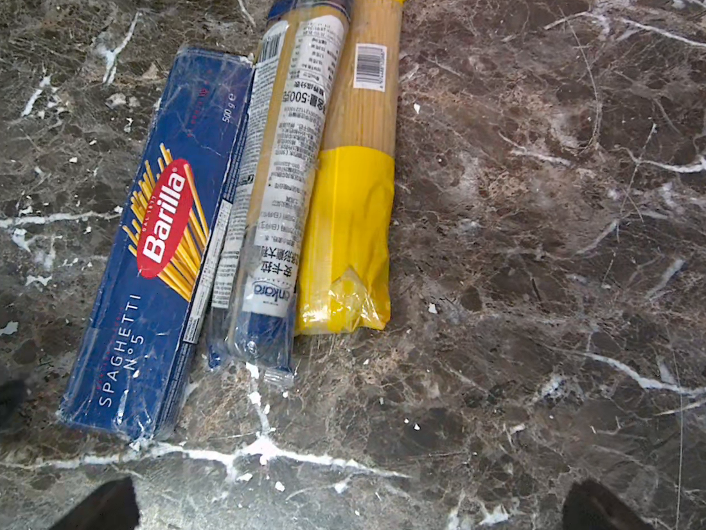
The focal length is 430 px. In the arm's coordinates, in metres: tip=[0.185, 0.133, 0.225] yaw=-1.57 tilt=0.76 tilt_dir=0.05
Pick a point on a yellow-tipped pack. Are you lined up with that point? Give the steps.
Yellow-tipped pack: pixel (353, 191)
Going straight down, the gripper lands at: (357, 427)
Gap right in the image ≈ -0.001 m
Gap up in the image ≈ 0.149 m
Image right, in the arm's axes = (cos(yaw), sin(yaw)) = (cos(-1.57), sin(-1.57)) = (0.001, -1.000)
Image up, in the arm's axes = (-sin(yaw), cos(yaw)) = (1.000, 0.001)
Move = gap right × image right + gap up × image up = -0.001 × (0.001, -1.000) + 0.149 × (1.000, 0.001) = (0.149, 0.001) m
Goal = tip + move = (0.185, 0.133) + (0.149, 0.001) = (0.334, 0.134) m
Distance to move = √(0.149² + 0.001²) = 0.149 m
Lined up (within 0.02 m)? 0.149 ≥ 0.02, so no
